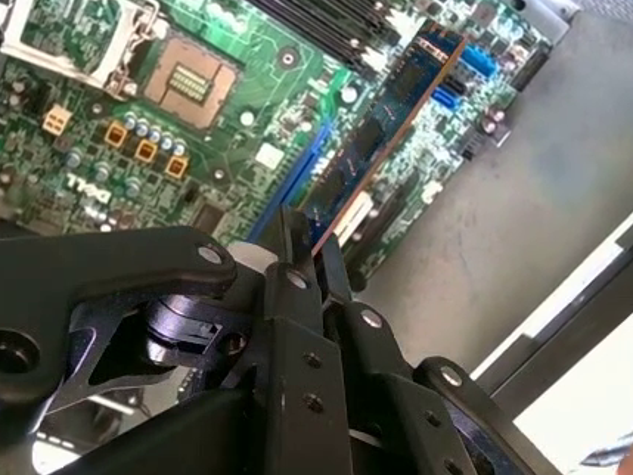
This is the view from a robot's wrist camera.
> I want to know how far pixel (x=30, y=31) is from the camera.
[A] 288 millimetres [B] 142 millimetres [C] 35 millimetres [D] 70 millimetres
A
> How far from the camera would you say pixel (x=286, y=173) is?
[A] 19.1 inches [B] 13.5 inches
B
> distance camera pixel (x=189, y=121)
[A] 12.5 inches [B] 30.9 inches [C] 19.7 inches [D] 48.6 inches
A
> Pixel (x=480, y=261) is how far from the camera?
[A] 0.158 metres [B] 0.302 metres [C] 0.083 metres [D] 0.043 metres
B
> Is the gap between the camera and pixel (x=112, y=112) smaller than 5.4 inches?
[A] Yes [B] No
B
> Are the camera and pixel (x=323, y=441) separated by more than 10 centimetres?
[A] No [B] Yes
A
